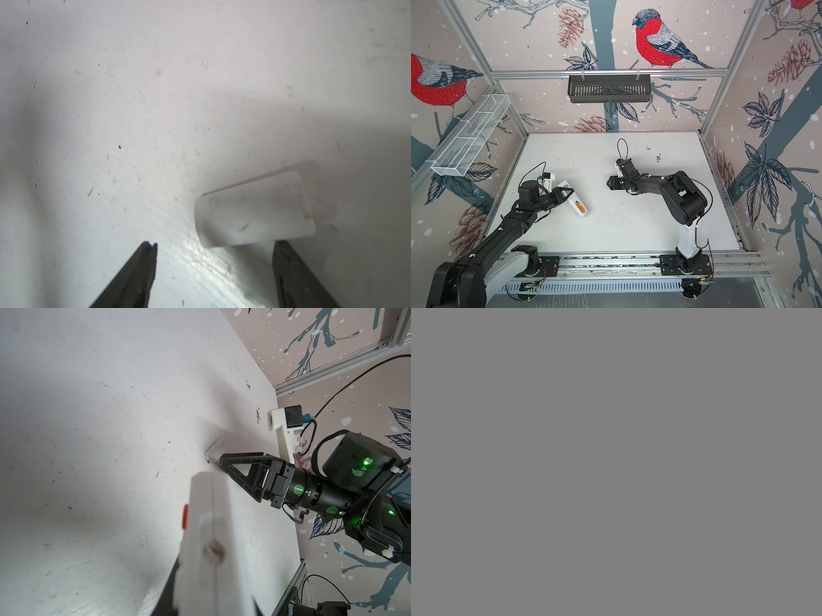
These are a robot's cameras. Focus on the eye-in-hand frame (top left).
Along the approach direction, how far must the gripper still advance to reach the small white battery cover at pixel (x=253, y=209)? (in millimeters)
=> 13 mm
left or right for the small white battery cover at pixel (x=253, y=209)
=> Right
